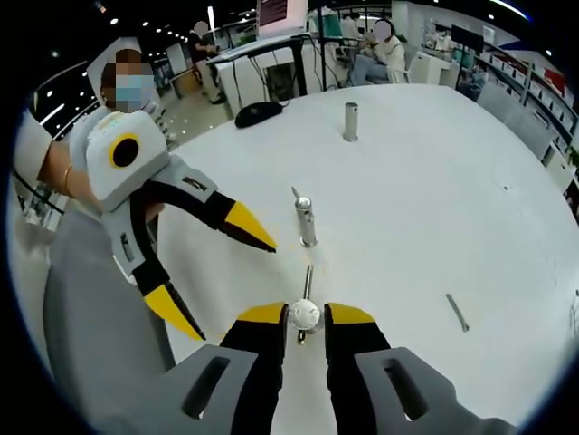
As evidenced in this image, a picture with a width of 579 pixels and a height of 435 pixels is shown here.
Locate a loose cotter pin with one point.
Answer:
(456, 310)

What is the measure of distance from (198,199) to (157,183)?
4.5 centimetres

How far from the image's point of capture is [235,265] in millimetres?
195

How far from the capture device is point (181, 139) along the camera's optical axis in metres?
2.068

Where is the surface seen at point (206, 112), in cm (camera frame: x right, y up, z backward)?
(-148.2, 171.8, -245.7)

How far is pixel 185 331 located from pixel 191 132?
276.3cm

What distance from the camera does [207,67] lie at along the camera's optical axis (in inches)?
87.86

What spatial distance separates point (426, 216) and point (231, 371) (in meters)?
0.242

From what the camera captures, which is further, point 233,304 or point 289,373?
point 233,304

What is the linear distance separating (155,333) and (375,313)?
26.8 cm

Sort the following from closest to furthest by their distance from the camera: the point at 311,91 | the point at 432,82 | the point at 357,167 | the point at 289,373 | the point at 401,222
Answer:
1. the point at 289,373
2. the point at 401,222
3. the point at 357,167
4. the point at 311,91
5. the point at 432,82

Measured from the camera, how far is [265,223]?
221 mm

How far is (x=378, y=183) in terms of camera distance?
0.235 m

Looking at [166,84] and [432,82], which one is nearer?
[432,82]

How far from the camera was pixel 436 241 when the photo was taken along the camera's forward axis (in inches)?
7.04

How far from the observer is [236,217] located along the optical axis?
0.473 feet

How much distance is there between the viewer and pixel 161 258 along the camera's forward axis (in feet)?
0.688

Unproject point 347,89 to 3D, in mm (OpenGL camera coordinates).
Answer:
(140, 375, -443)
